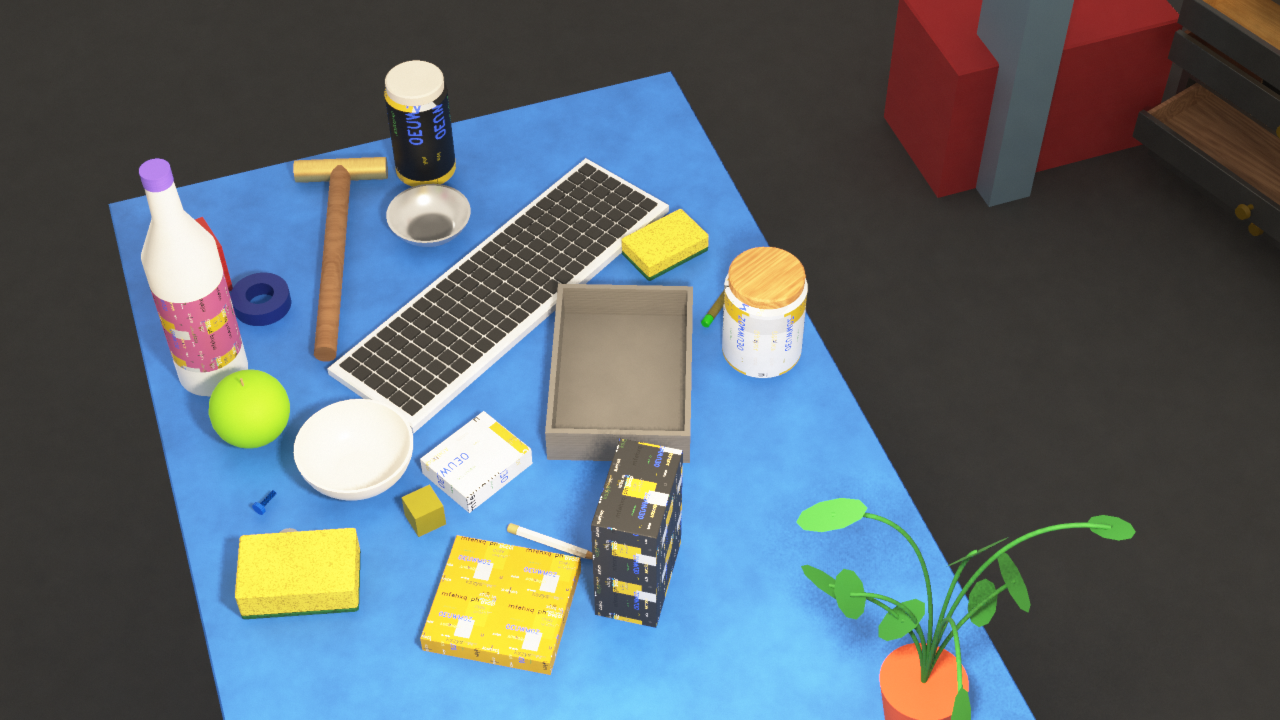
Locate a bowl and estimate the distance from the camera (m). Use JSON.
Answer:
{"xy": [354, 449], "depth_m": 1.851}

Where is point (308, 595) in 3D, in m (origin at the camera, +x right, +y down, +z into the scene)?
(-0.321, 0.228, 1.696)

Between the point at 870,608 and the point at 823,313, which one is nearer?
the point at 870,608

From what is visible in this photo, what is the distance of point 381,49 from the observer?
3.524 m

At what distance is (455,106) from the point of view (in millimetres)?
3410

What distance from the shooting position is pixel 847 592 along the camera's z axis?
147.1 cm

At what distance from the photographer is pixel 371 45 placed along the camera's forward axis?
3.532 metres

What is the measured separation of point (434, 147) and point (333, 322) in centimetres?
26.0

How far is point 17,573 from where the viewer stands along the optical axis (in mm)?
2706

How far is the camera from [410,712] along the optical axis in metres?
1.652

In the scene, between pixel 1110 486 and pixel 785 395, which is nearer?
pixel 785 395

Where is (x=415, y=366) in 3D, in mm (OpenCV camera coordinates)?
(-245, 7, 1909)

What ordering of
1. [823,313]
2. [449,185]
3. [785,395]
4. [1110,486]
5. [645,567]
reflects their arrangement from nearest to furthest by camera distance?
1. [645,567]
2. [785,395]
3. [449,185]
4. [1110,486]
5. [823,313]

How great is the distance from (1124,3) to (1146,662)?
121.7 cm

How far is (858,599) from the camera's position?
4.848ft

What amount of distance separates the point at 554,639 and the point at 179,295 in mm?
522

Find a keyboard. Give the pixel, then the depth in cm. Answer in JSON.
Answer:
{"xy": [496, 293], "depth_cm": 197.9}

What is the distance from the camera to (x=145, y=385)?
2.952 metres

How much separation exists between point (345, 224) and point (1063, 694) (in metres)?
1.266
